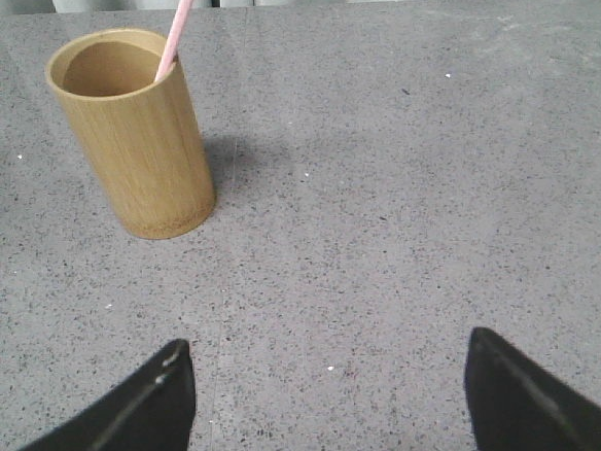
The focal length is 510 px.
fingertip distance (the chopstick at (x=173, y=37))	25.5 centimetres
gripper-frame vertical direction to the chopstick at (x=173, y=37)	up
